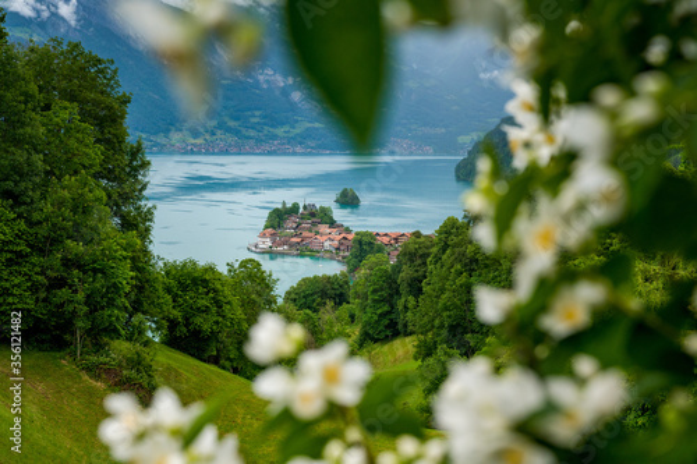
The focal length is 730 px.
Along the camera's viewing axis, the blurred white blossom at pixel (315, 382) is 30 cm out.
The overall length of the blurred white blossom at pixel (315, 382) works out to 5 cm.
